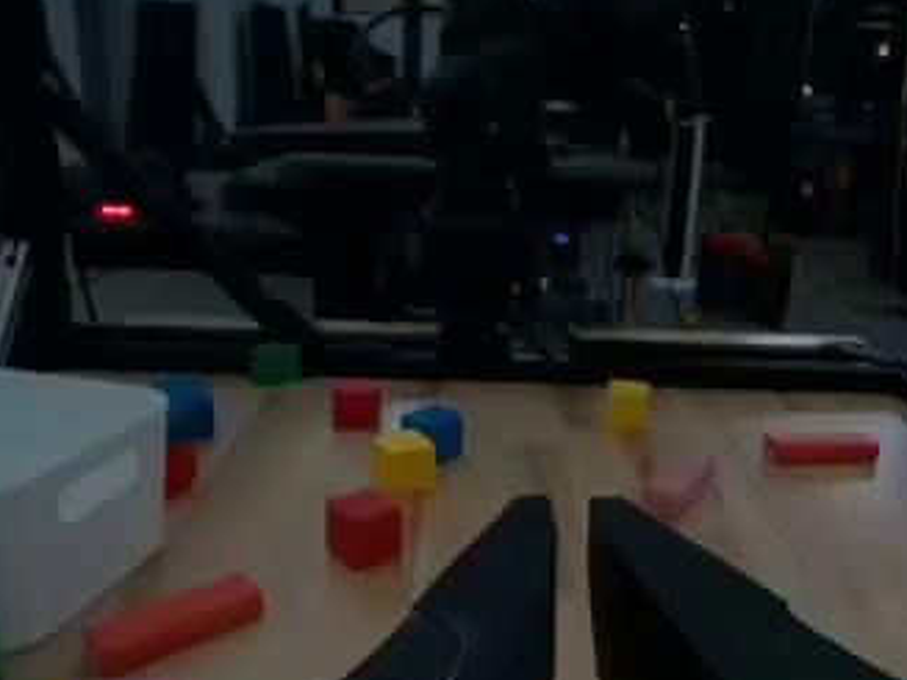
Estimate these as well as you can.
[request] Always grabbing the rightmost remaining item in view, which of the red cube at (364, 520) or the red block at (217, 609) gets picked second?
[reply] the red block
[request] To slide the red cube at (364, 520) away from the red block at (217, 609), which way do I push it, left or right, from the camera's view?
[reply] right
